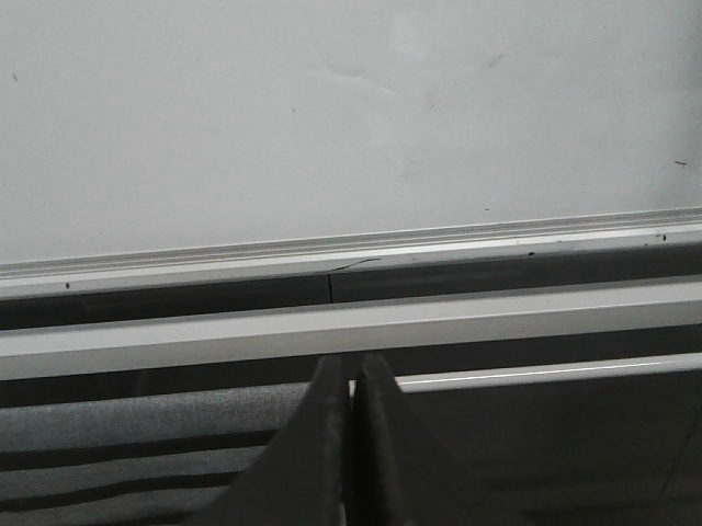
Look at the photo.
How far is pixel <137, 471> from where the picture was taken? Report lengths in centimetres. 32.1
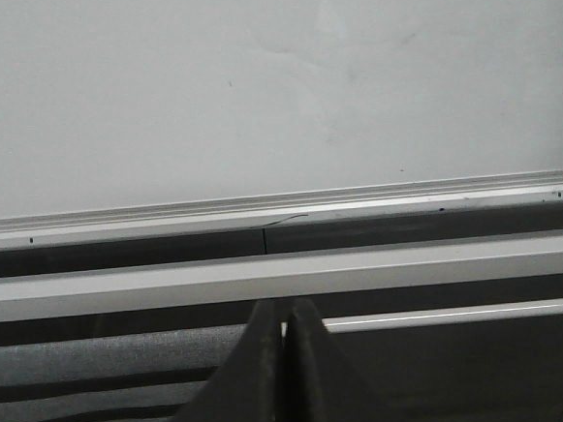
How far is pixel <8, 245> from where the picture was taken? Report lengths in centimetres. 24.8
